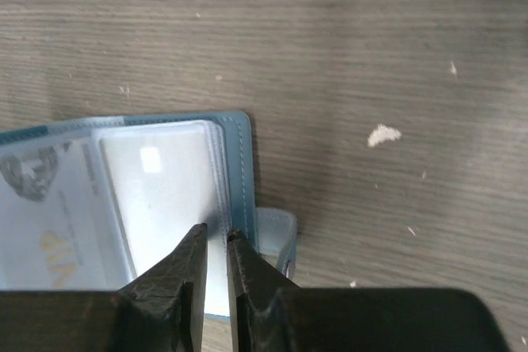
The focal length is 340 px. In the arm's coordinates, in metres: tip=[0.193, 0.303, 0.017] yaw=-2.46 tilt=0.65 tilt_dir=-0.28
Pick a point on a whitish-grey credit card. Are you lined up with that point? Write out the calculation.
Whitish-grey credit card: at (34, 186)
Going straight down, the gripper lands at: (217, 234)
Gap right in the picture ≈ -0.062 m
Gap up in the picture ≈ 0.025 m
Picture right, in the arm's axes = (cos(yaw), sin(yaw)) = (cos(-2.46), sin(-2.46)) = (-0.777, -0.630)
Picture up, in the arm's axes = (-sin(yaw), cos(yaw)) = (0.630, -0.777)
Move = gap right × picture right + gap up × picture up = -0.062 × (-0.777, -0.630) + 0.025 × (0.630, -0.777) = (0.064, 0.020) m
Goal = tip + move = (0.193, 0.303) + (0.064, 0.020) = (0.257, 0.323) m
Distance to move = √(0.064² + 0.020²) = 0.067 m
Lined up (within 0.02 m)? 0.067 ≥ 0.02, so no
